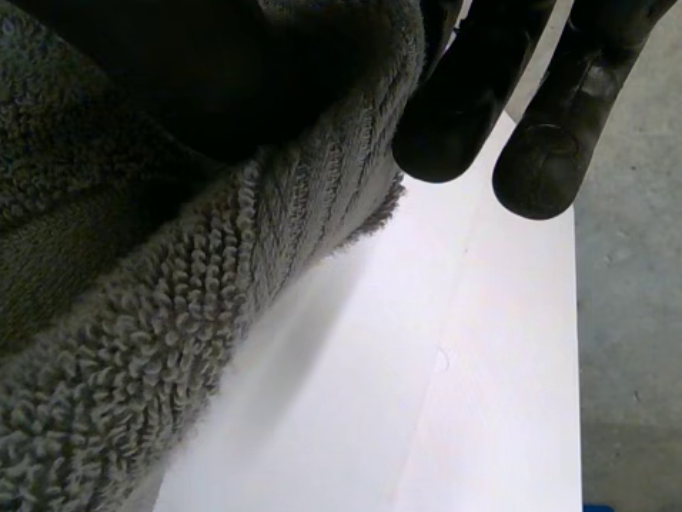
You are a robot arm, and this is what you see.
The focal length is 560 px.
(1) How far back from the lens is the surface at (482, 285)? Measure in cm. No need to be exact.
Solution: roughly 36 cm
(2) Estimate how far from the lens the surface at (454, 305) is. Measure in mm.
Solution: roughly 320 mm
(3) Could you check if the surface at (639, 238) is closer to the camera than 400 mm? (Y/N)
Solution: N
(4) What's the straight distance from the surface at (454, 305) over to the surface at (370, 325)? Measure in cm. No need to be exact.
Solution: roughly 8 cm
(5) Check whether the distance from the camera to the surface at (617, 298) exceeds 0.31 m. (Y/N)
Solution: Y
